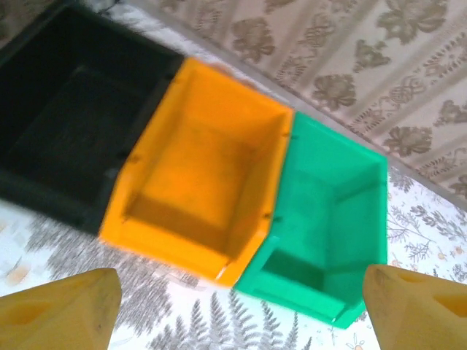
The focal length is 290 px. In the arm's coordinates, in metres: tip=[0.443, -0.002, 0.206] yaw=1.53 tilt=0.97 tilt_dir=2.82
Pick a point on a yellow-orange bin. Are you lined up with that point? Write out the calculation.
Yellow-orange bin: pixel (190, 207)
Going straight down, the gripper lands at: (159, 304)
Offset right in the image ≈ 0.020 m
Offset up in the image ≈ 0.092 m
Image right, in the arm's axes = (cos(yaw), sin(yaw)) = (cos(1.53), sin(1.53)) = (0.041, 0.999)
Image up, in the arm's axes = (-sin(yaw), cos(yaw)) = (-0.999, 0.041)
Move = offset right * image right + offset up * image up = 0.020 * (0.041, 0.999) + 0.092 * (-0.999, 0.041) = (-0.091, 0.024) m
Goal = tip + move = (0.443, -0.002) + (-0.091, 0.024) = (0.352, 0.022) m
Distance to move = sqrt((-0.091)^2 + 0.024^2) = 0.094 m
Lined up (within 0.02 m)? 0.094 >= 0.02, so no
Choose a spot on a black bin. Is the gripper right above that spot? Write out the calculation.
Black bin: pixel (85, 82)
Going straight down, the gripper lands at: (159, 304)
Offset right in the image ≈ -0.107 m
Offset up in the image ≈ 0.221 m
Image right, in the arm's axes = (cos(yaw), sin(yaw)) = (cos(1.53), sin(1.53)) = (0.041, 0.999)
Image up, in the arm's axes = (-sin(yaw), cos(yaw)) = (-0.999, 0.041)
Move = offset right * image right + offset up * image up = -0.107 * (0.041, 0.999) + 0.221 * (-0.999, 0.041) = (-0.225, -0.098) m
Goal = tip + move = (0.443, -0.002) + (-0.225, -0.098) = (0.218, -0.100) m
Distance to move = sqrt((-0.225)^2 + (-0.098)^2) = 0.245 m
Lined up (within 0.02 m)? 0.245 >= 0.02, so no
